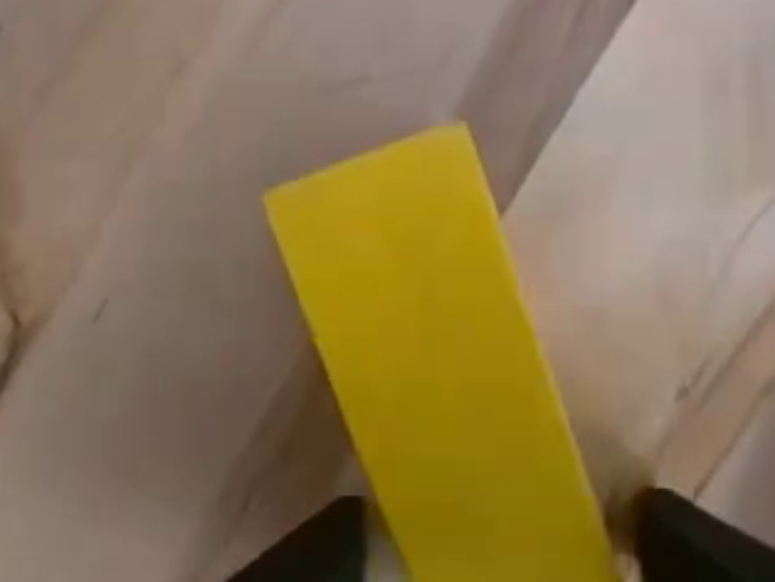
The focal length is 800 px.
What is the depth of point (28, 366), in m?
0.11
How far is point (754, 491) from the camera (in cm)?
10.9
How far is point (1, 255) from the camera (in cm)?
10.4
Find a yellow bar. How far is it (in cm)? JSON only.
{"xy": [460, 427], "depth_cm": 9.2}
